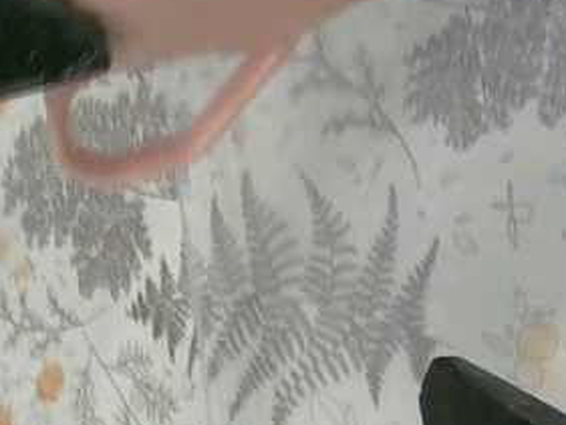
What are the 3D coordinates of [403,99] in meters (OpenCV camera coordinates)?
(0.042, -0.040, 0.325)

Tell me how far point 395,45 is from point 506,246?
0.298ft

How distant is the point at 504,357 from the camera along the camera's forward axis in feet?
0.92

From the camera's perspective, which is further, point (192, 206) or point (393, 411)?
point (192, 206)

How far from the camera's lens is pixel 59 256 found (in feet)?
1.44

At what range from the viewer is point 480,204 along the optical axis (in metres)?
0.30

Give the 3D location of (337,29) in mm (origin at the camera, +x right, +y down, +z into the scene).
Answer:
(20, -71, 353)

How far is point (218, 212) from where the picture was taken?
0.37 m

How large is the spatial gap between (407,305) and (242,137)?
0.11 meters

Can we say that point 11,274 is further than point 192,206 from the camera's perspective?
Yes

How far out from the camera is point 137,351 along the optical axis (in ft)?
1.27

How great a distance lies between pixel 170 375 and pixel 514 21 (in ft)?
0.64

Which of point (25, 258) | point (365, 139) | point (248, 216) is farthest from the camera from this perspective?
point (25, 258)

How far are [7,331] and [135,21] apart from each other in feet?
1.01

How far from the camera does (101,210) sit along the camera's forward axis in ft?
1.40

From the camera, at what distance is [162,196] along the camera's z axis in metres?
0.40

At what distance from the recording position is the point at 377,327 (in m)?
0.31

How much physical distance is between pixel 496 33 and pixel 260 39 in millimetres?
129

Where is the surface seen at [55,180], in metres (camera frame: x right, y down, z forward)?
(-0.122, -0.017, 0.456)

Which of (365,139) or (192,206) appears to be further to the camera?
(192,206)

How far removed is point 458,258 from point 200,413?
0.418 ft

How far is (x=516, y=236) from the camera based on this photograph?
28.6 centimetres

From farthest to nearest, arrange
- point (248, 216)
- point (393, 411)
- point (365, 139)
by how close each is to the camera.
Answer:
point (248, 216), point (365, 139), point (393, 411)
